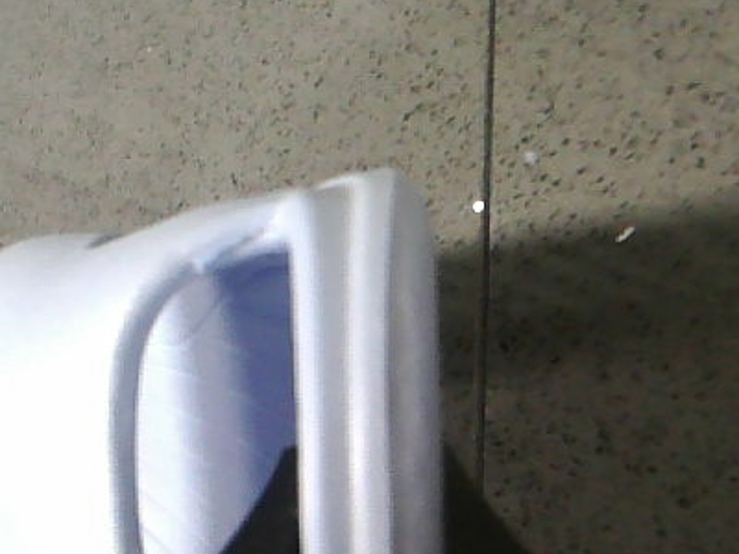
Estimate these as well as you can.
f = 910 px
pixel (621,165) z-depth = 0.237 meters
real distance pixel (311,473) to pixel (621,165) = 0.170 meters
relative depth pixel (642,289) wrt pixel (6,538) = 0.072 meters
3D dist pixel (6,538) to pixel (547,479) = 0.129 meters
distance from camera to pixel (311,473) = 0.091 meters
pixel (520,412) z-depth = 0.238 meters
